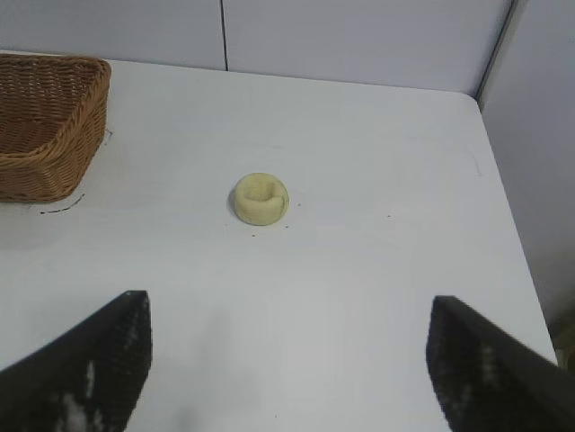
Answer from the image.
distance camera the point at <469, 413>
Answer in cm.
9.9 cm

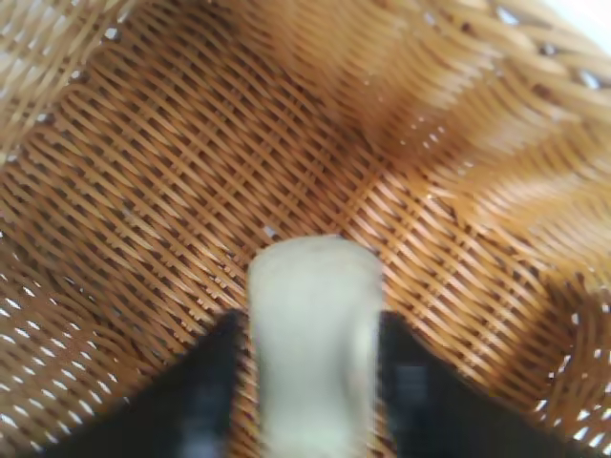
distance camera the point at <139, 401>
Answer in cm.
7.8 cm

